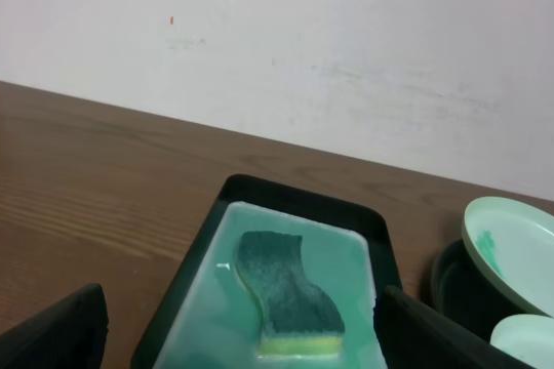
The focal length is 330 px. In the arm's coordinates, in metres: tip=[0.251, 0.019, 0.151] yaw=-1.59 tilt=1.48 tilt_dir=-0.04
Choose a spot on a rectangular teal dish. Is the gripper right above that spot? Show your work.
Rectangular teal dish: pixel (203, 329)
Going straight down, the gripper lands: below the image
Offset right in the image ≈ 0.000 m
Offset up in the image ≈ 0.097 m
Image right, in the arm's axes = (cos(yaw), sin(yaw)) = (cos(-1.59), sin(-1.59)) = (-0.019, -1.000)
Image up, in the arm's axes = (-sin(yaw), cos(yaw)) = (1.000, -0.019)
Move = offset right * image right + offset up * image up = 0.000 * (-0.019, -1.000) + 0.097 * (1.000, -0.019) = (0.097, -0.002) m
New position = tip + move = (0.251, 0.019) + (0.097, -0.002) = (0.348, 0.017) m
Distance to move = sqrt(0.097^2 + (-0.002)^2) = 0.097 m
Lined up (within 0.02 m)? 0.097 >= 0.02, so no
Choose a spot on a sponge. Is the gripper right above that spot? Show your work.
Sponge: pixel (302, 318)
Going straight down, the gripper lands: below the image
Offset right in the image ≈ 0.078 m
Offset up in the image ≈ 0.112 m
Image right, in the arm's axes = (cos(yaw), sin(yaw)) = (cos(-1.59), sin(-1.59)) = (-0.019, -1.000)
Image up, in the arm's axes = (-sin(yaw), cos(yaw)) = (1.000, -0.019)
Move = offset right * image right + offset up * image up = 0.078 * (-0.019, -1.000) + 0.112 * (1.000, -0.019) = (0.111, -0.080) m
New position = tip + move = (0.251, 0.019) + (0.111, -0.080) = (0.362, -0.061) m
Distance to move = sqrt(0.111^2 + (-0.080)^2) = 0.137 m
Lined up (within 0.02 m)? 0.137 >= 0.02, so no
